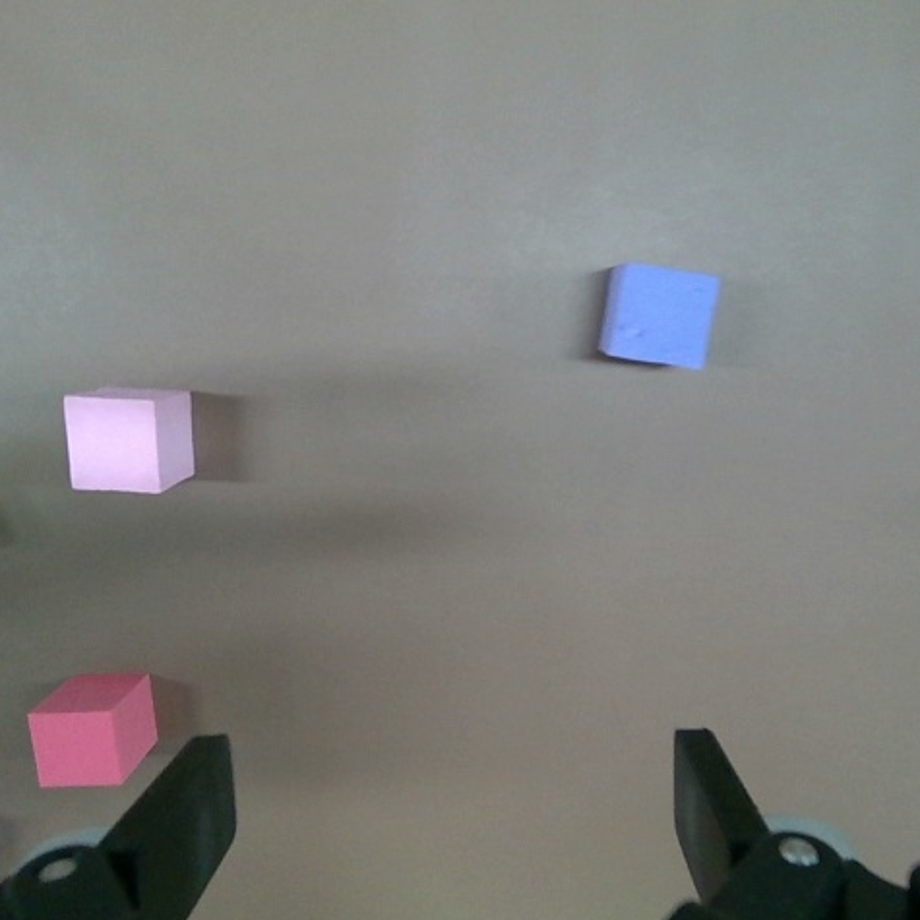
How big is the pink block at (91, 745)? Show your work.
True size ≈ 8.2 cm
Opposite edges: (90, 674), (93, 785)
Size in pixels = √((93 − 90)² + (785 − 674)²) = 111 px
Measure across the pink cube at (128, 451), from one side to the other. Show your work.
True size ≈ 6.6 cm
Opposite edges: (128, 390), (128, 490)
Size in pixels = 490 − 390 = 100 px
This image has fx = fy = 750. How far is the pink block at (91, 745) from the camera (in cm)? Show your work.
Depth = focal length × true size / size in pixels = 750 × 8.2 / 111 = 55.4 cm
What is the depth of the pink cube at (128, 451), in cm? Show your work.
Depth = focal length × true size / size in pixels = 750 × 6.6 / 100 = 49.5 cm
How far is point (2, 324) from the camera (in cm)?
53.1
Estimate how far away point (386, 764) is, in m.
0.61
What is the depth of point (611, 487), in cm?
55.8
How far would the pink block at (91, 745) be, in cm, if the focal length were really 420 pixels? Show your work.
Depth = focal length × true size / size in pixels = 420 × 8.2 / 111 = 31.0 cm
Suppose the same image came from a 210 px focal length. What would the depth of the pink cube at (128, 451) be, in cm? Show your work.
Depth = focal length × true size / size in pixels = 210 × 6.6 / 100 = 13.9 cm
